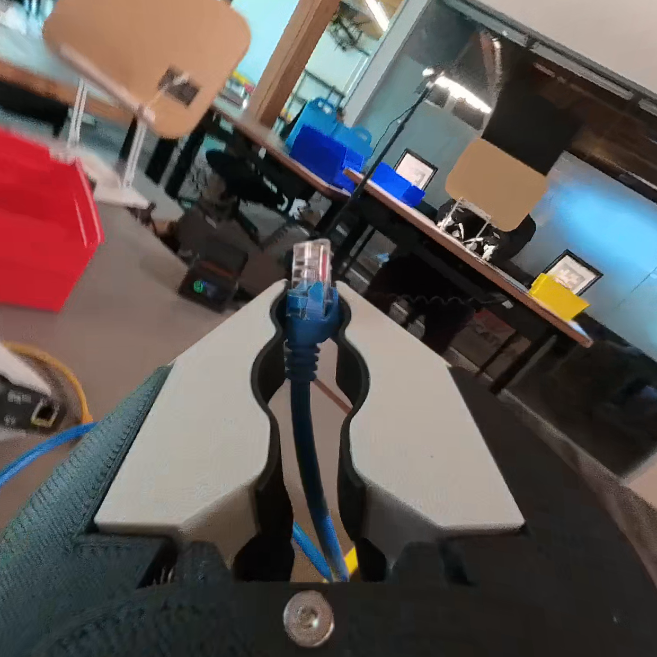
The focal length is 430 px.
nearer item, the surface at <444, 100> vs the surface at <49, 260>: The surface at <49, 260>
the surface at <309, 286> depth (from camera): 0.12 m
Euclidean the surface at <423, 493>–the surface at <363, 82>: 4.56 m
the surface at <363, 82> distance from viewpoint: 3.97 m
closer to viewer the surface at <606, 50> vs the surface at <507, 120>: The surface at <507, 120>
